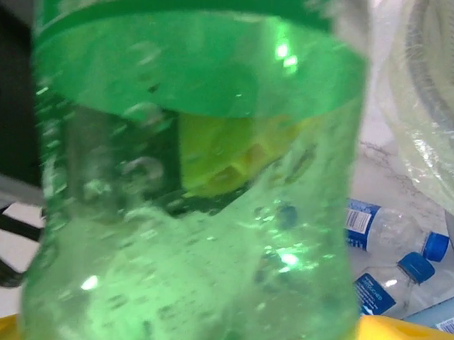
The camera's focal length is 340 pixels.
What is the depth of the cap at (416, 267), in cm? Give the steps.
Physical span ~ 2.4 cm
Edge pixels: (408, 275), (425, 259)
Span in the image = sqrt((425 - 408)**2 + (275 - 259)**2) = 23 px
Depth = focal length * physical span / span in the image = 340 * 2.4 / 23 = 35.5 cm
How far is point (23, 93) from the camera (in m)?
0.080
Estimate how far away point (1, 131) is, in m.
0.072
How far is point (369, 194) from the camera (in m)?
0.449
